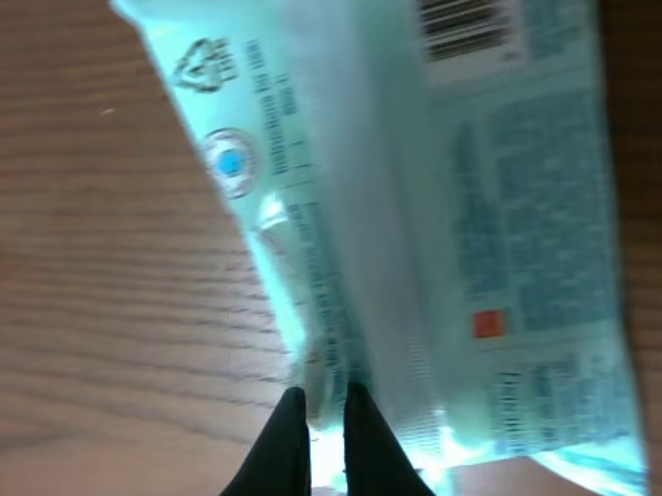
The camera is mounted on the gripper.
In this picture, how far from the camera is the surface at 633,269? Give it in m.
Roughly 0.100m.
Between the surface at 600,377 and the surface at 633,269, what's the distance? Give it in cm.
Roughly 2.5cm.
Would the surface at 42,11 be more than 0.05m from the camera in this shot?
Yes.
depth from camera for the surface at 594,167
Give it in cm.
Roughly 8.1cm.
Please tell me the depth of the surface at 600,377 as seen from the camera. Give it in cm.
Roughly 9.1cm.
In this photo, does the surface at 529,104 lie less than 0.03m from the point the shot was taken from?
No.
